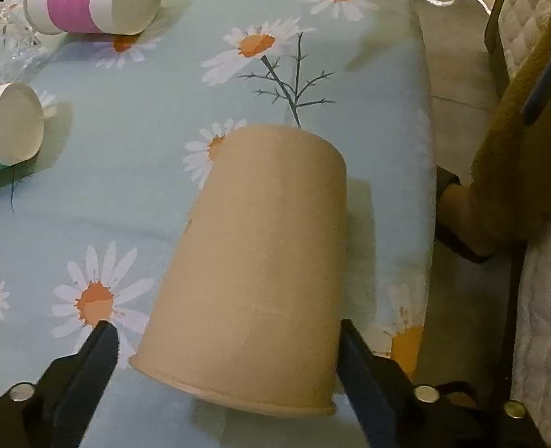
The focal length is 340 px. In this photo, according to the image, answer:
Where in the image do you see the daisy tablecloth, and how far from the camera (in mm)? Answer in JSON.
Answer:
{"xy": [127, 157], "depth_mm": 172}

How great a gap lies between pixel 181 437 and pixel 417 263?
133mm

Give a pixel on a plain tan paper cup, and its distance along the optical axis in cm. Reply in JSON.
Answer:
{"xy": [258, 266], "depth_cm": 8.8}

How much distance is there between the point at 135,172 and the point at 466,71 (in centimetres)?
81.5

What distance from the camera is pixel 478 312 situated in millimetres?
509

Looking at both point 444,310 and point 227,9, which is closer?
point 227,9

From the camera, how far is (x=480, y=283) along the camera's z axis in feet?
1.708

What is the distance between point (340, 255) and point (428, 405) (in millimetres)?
54

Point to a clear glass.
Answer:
(6,36)

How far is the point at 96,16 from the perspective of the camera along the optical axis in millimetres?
167

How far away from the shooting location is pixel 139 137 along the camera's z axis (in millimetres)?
174

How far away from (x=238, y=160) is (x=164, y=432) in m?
0.125

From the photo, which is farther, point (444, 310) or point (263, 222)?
point (444, 310)

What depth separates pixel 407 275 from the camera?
0.140 meters

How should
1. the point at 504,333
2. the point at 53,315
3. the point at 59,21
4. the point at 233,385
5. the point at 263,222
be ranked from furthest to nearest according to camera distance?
the point at 504,333 → the point at 59,21 → the point at 53,315 → the point at 263,222 → the point at 233,385

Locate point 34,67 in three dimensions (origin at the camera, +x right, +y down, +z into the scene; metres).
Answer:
(-0.199, -0.139, 0.212)

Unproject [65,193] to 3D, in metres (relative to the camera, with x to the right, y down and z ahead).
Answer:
(-0.122, -0.019, 0.170)

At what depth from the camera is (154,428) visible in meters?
0.130

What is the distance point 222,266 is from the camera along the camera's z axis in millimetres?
89

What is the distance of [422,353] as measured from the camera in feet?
1.639
